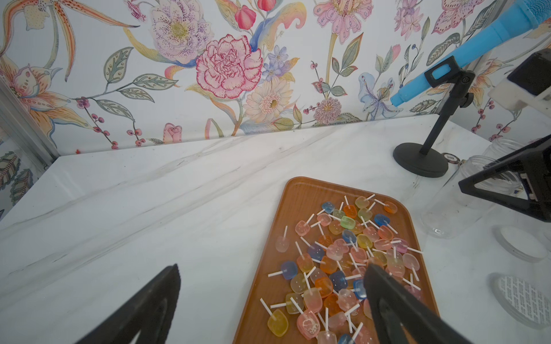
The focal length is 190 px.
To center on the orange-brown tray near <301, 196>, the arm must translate right.
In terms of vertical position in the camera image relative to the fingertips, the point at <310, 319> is further down.
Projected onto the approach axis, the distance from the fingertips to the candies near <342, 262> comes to 13 cm.
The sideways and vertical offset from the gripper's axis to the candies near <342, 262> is 10 cm right and 15 cm down.
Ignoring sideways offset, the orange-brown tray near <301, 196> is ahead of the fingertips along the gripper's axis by 24 cm.
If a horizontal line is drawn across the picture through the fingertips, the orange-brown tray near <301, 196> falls above it.
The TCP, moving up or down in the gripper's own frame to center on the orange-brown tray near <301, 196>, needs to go 12 cm down.
